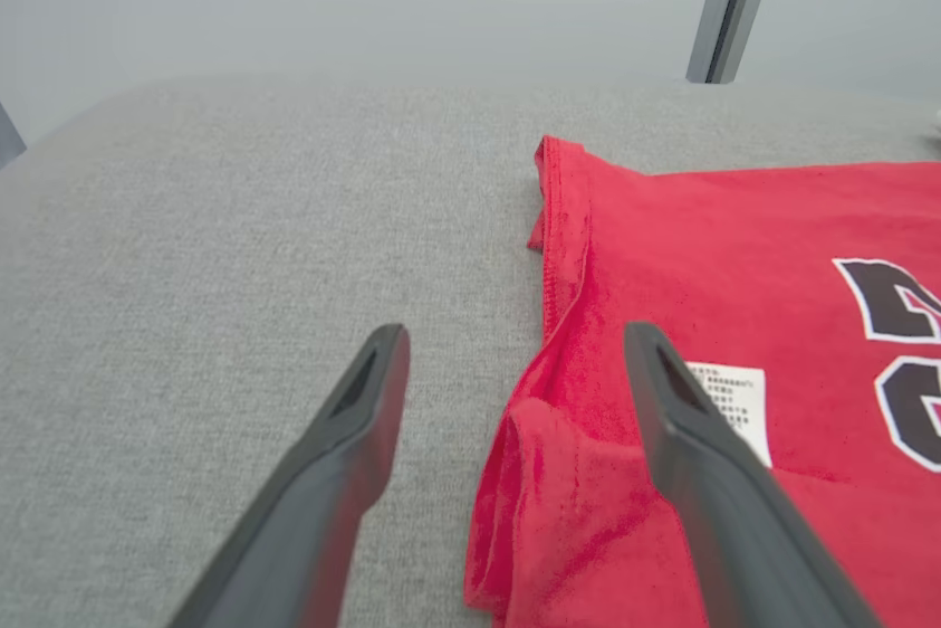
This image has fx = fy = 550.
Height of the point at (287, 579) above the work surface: 92 mm
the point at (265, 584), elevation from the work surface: 93 mm
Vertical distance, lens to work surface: 155 mm
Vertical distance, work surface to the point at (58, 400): 0 mm
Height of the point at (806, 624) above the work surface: 92 mm
